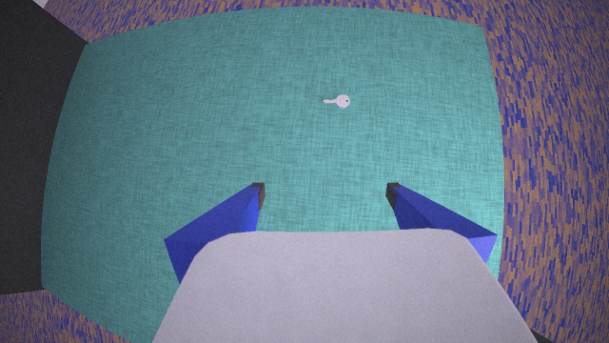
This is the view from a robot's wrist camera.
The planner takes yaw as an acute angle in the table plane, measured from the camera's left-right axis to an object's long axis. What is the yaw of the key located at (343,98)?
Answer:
2 deg
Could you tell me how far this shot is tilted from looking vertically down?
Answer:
12 deg
